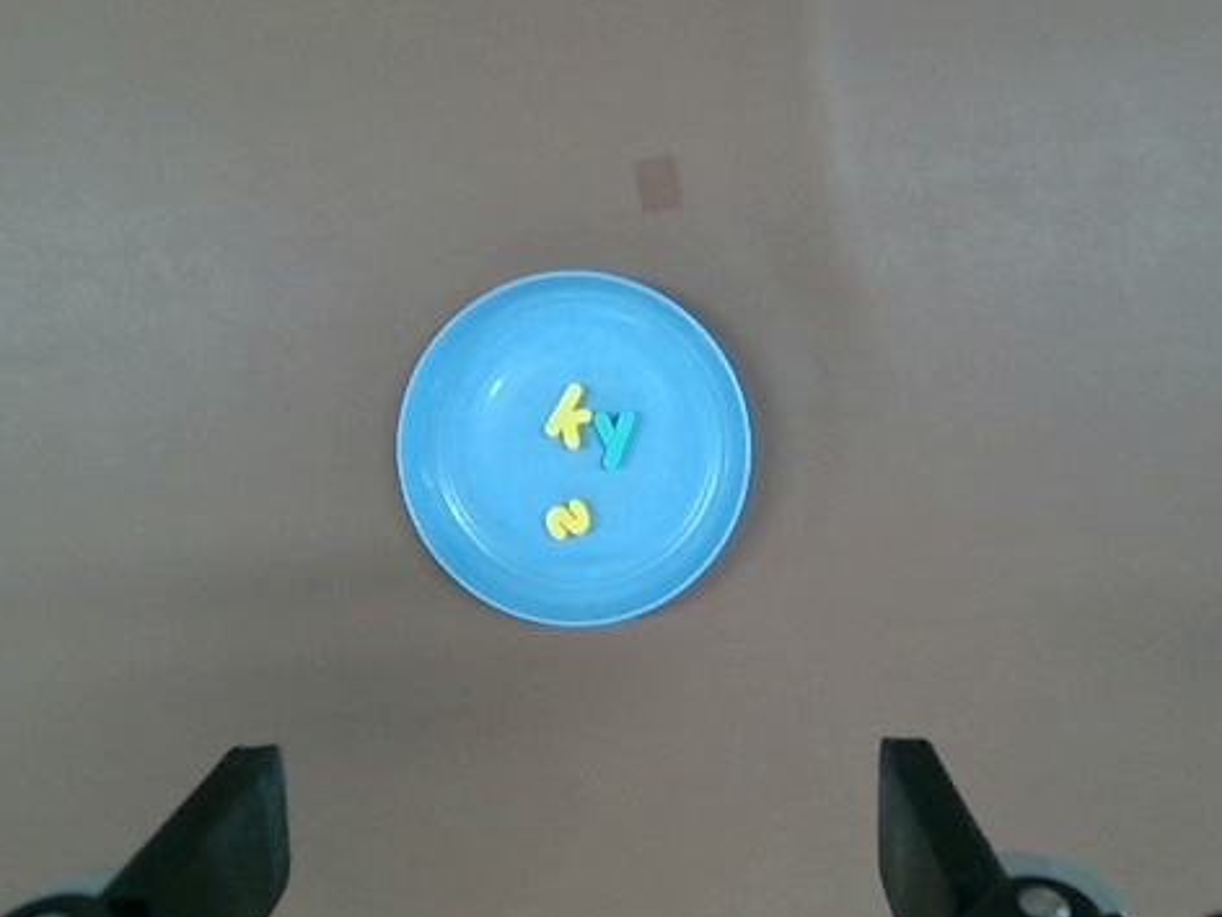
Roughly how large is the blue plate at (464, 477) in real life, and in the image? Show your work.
Actual span ≈ 19.9 cm
Edge pixels: (574, 270), (574, 625)
Apparent span = 625 - 270 = 355 px
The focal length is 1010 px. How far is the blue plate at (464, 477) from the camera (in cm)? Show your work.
Distance from the camera = focal length × actual span / apparent span = 1010 × 19.9 / 355 = 56.6 cm
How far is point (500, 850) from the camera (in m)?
0.591
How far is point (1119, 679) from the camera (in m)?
0.572
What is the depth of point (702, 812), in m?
0.585
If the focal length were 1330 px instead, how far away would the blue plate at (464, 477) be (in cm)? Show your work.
Distance from the camera = focal length × actual span / apparent span = 1330 × 19.9 / 355 = 74.6 cm
